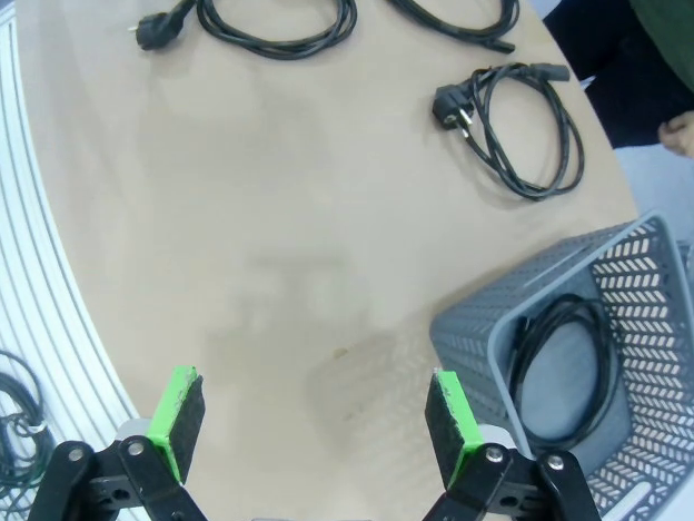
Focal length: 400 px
(1) I'd like the distance from the camera to point (97,489). In centimeters, please.
Solution: 7.8 cm, roughly.
(2) I'd like the distance from the camera to point (399,391). In centimeters, please.
Solution: 35.2 cm, roughly.
(3) I'd like the distance from the camera to point (267,130). In centimeters, please.
Solution: 34.6 cm, roughly.
(4) I'd like the distance from the camera to point (257,207). In centimeters, please.
Solution: 34.1 cm, roughly.
(5) I'd like the distance from the camera to point (310,178). In centimeters, please.
Solution: 35.0 cm, roughly.
(6) I'd like the distance from the camera to point (561,116). In centimeters, please.
Solution: 39.2 cm, roughly.
(7) Camera distance of point (491,30), in centimeters?
Solution: The depth is 38.3 cm.
(8) How far is point (491,30) located from point (97,489), in centimeters?
Solution: Just about 49.3 cm.
